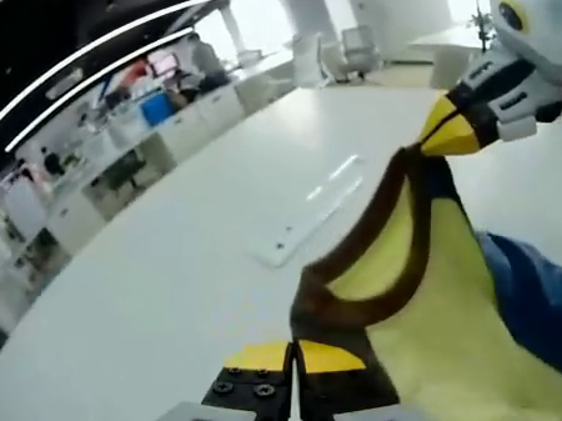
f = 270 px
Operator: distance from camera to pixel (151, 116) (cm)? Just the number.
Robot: 194.7
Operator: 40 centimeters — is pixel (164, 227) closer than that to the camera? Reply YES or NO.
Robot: NO
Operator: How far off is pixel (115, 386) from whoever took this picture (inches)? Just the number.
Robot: 10.1
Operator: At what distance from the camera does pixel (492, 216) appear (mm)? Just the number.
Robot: 272
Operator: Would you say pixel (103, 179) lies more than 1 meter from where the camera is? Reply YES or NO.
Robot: YES
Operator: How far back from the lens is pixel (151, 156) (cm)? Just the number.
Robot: 244.8
